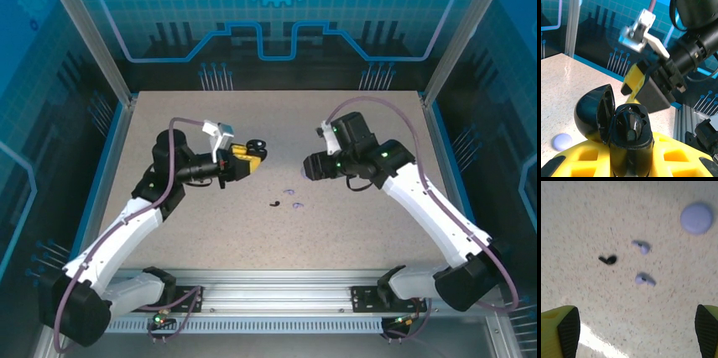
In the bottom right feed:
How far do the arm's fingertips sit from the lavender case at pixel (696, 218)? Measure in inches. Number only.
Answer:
9.6
